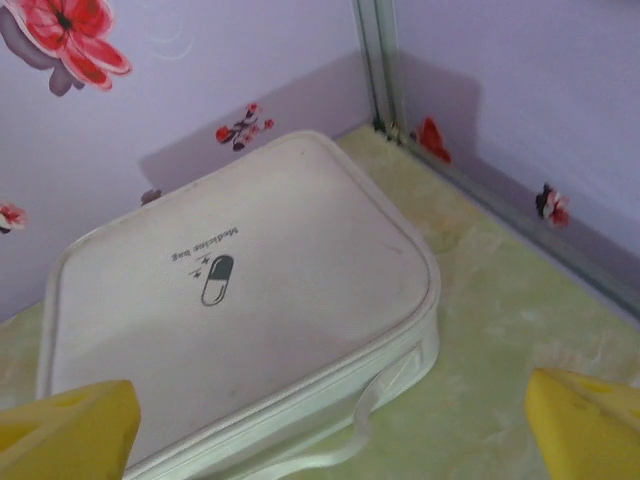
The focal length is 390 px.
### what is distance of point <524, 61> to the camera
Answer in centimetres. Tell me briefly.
Relative to the camera, point <524, 61> sits at a depth of 31 cm.

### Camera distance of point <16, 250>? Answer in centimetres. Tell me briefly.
The distance from the camera to point <16, 250> is 41 cm.

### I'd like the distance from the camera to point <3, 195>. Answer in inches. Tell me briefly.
In this image, the depth of point <3, 195> is roughly 15 in.

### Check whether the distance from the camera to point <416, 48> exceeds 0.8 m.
No.

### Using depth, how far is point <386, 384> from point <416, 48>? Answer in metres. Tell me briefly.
The real-world distance between point <386, 384> and point <416, 48> is approximately 0.35 m.

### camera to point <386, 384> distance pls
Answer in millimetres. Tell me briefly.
Measured from the camera, point <386, 384> is 238 mm away.

